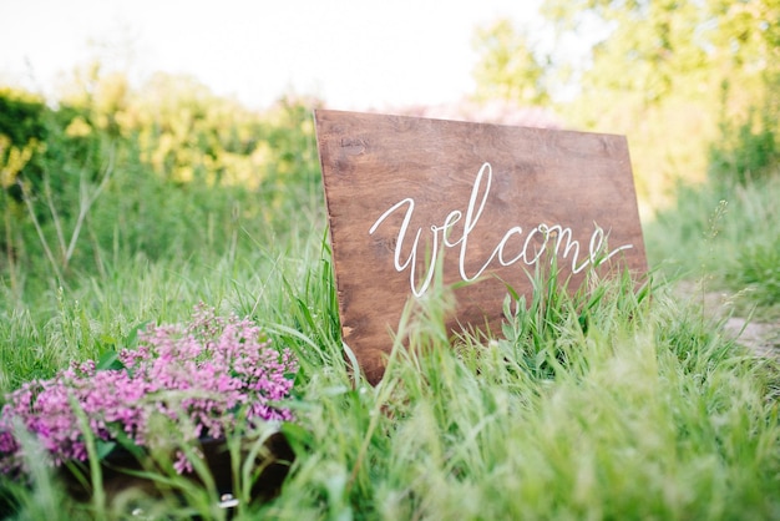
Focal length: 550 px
(1) Is the wooden sign at (x=465, y=215) more remote from the camera than the brown planter at (x=213, y=460)? Yes or no?
Solution: Yes.
(2) Give the 3D distance separating the wooden sign at (x=465, y=215) and the brown planter at (x=213, y=460). Use millimeters.
Solution: 631
(3) Would you say the point at (x=577, y=206) is behind the point at (x=482, y=320), depth-wise, from the camera's view? Yes or no?
Solution: Yes.
(4) farther from camera: the point at (x=390, y=278) than the point at (x=110, y=435)? Yes or no?
Solution: Yes.
